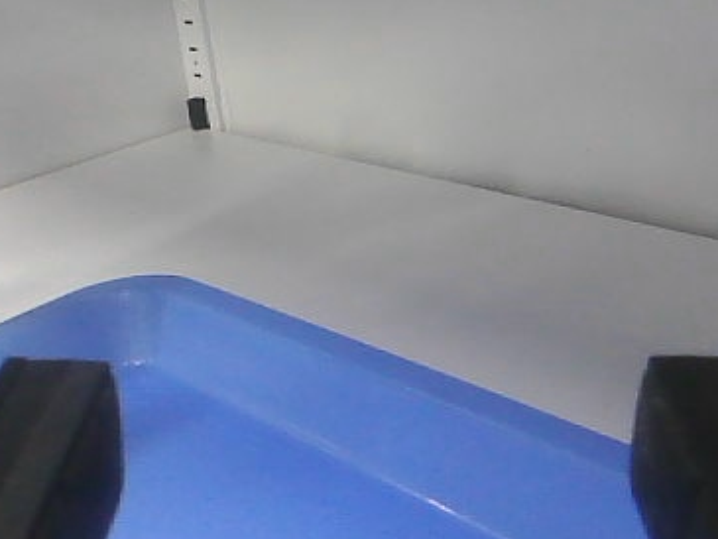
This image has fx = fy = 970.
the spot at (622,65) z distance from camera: 45.0 cm
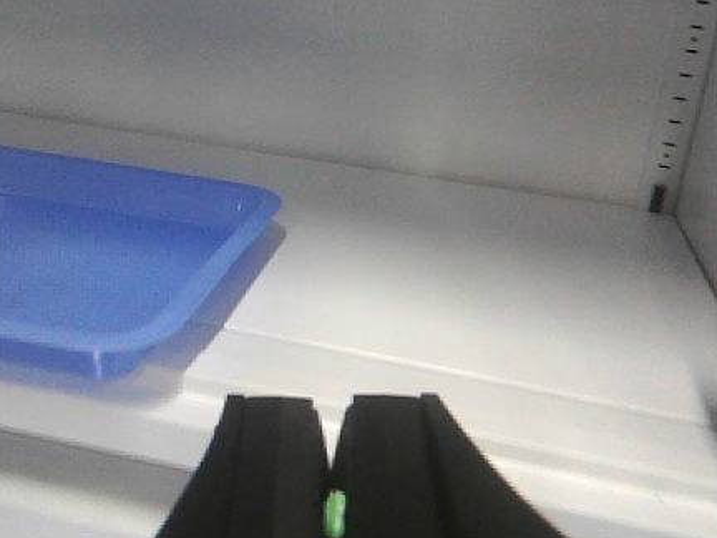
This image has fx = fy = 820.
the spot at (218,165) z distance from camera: 71.8 cm
